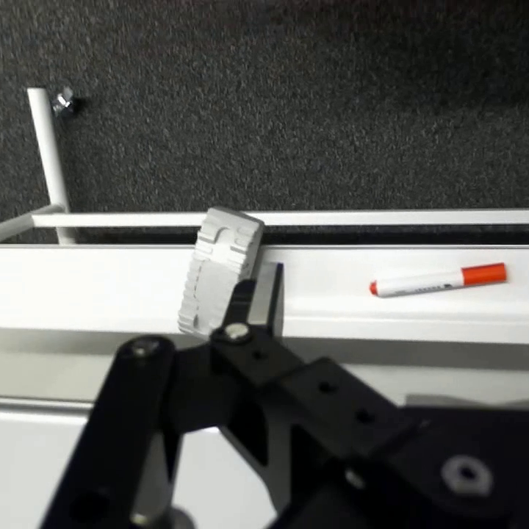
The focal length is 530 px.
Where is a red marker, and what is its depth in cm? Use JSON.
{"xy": [438, 280], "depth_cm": 53.1}
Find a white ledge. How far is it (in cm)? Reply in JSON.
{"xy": [17, 286], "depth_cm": 63.0}
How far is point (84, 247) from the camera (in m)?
0.61
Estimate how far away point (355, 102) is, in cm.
111.9
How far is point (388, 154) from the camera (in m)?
1.14
